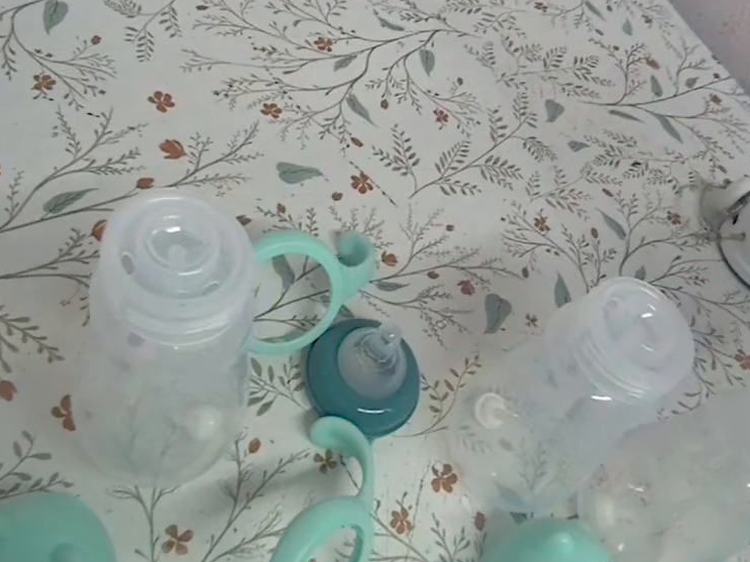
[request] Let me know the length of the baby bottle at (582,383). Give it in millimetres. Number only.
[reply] 137
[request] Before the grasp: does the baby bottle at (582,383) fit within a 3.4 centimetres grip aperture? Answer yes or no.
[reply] No
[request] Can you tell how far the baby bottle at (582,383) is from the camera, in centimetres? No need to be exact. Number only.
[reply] 30
